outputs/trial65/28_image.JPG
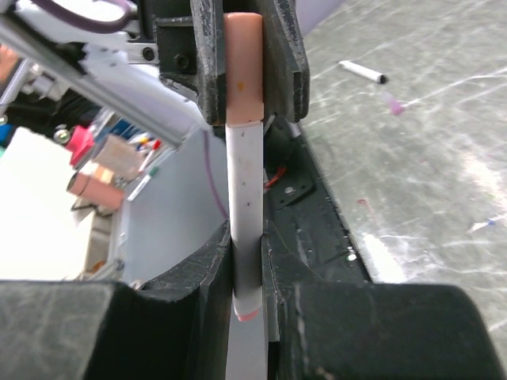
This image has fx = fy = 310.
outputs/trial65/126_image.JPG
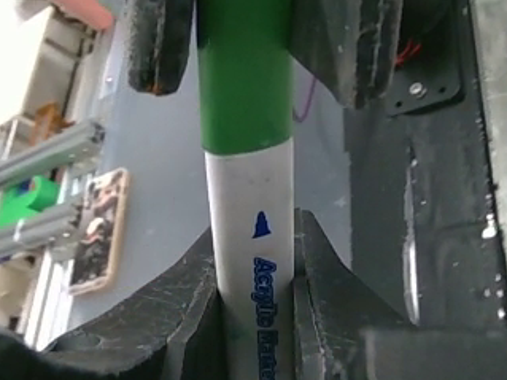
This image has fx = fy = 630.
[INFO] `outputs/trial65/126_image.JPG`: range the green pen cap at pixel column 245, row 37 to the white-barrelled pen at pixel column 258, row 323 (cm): 5.2
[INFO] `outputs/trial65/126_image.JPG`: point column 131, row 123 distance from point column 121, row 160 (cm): 5.2
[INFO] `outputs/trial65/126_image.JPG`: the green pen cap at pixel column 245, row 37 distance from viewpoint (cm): 7.9
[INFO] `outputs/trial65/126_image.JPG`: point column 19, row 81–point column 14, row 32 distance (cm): 30.1
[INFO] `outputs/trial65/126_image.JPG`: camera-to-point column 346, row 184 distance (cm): 53.4
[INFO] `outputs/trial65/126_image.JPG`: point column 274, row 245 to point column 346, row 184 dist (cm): 44.1
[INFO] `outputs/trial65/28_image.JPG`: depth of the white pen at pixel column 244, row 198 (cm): 11.2
